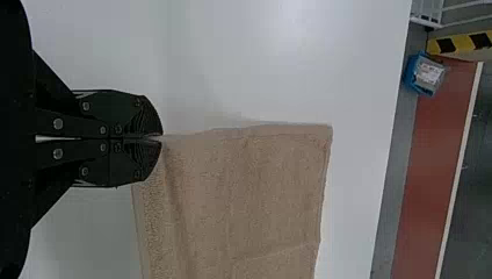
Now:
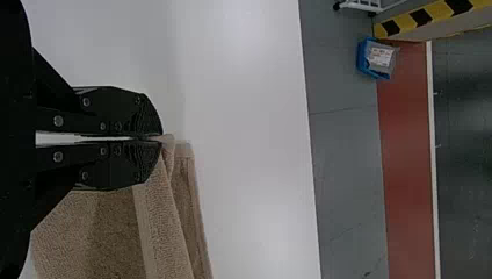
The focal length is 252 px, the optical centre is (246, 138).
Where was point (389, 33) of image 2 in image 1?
[443, 50]
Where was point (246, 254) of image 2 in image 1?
[330, 241]
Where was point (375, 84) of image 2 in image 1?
[416, 99]
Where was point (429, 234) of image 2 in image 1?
[436, 248]
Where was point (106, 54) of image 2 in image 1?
[284, 98]
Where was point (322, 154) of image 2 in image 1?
hidden
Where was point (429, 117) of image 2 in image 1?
[462, 138]
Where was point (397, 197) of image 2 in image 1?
[413, 208]
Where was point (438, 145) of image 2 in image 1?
[464, 167]
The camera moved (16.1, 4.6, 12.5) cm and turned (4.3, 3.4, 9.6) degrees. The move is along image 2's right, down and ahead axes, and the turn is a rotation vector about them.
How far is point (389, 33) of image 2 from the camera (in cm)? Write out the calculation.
In image 1: (443, 50)
Lens distortion: small
Corrected for the turn = (443, 50) rotated by (-4.3, -3.4, -9.6) degrees = (401, 46)
Disparity in y = 46 - 33 = 13 px
Pixels from centre = 46 - 138 = -92 px
Depth = (focal length * move down - pixels from centre * move ahead) / disparity = (252 * 4.6 - (-92) * 12.5) / 13 = (1159.2 - (-1150)) / 13 = 2309.2 / 13 = 177.6 cm
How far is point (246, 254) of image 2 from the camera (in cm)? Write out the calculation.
In image 1: (330, 241)
Lens distortion: small
Corrected for the turn = (330, 241) rotated by (-4.3, -3.4, -9.6) degrees = (334, 247)
Disparity in x = 334 - 246 = 88 px
Pixels from centre = 334 - 246 = 88 px
Depth = (focal length * move right - pixels from centre * move ahead) / disparity = (252 * 16.1 - 88 * 12.5) / 88 = (4057.2 - 1100) / 88 = 2957.2 / 88 = 33.6 cm
